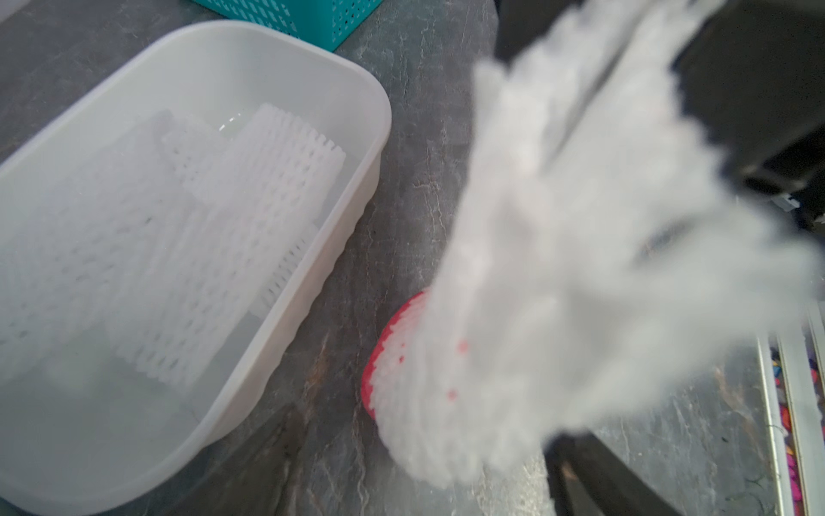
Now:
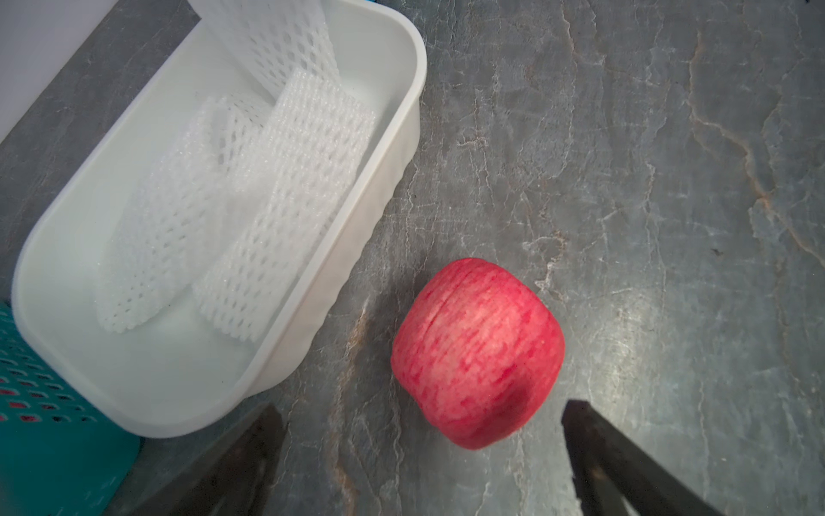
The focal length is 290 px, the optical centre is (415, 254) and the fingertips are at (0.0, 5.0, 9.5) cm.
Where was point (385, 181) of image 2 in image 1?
[351, 217]
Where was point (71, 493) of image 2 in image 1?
out of view
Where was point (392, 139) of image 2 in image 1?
[361, 179]
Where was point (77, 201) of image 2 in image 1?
out of view
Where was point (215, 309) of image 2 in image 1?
[141, 348]
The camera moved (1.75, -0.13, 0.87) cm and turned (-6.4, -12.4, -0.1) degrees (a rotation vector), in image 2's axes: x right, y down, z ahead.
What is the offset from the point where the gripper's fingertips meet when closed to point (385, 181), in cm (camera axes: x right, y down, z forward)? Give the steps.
In image 1: (351, 217)
Lens distortion: small
With the camera's turn undone = (351, 217) rotated by (6.4, 12.4, 0.1) degrees = (414, 185)
Shift in x = 414 − 385 = 29 px
Pixels from centre = 414 − 415 = -1 px
Depth = (focal length × move right − pixels from centre × move ahead) / shift = (290 × 1.75 − (-1) × 0.87) / 29 = (507.5 − (-0.87)) / 29 = 508.37 / 29 = 17.5 cm
Right of the camera ≈ -1.8 cm
Down from the camera ≈ -4.1 cm
Offset = (right, down, depth) − fingertips = (-1.8, -4.1, 17.5) − (0.0, 5.0, 9.5) = (-1.8, -9.1, 8.0) cm
Between the fingers? no
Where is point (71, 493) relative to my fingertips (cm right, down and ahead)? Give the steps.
In image 1: out of view, so can't triangulate
Depth ≈ 15.0 cm
Right of the camera ≈ -17.9 cm
Down from the camera ≈ 11.6 cm
Offset = (right, down, depth) − fingertips = (-17.9, 11.6, 15.0) − (0.0, 5.0, 9.5) = (-17.9, 6.6, 5.5) cm
Between the fingers? no
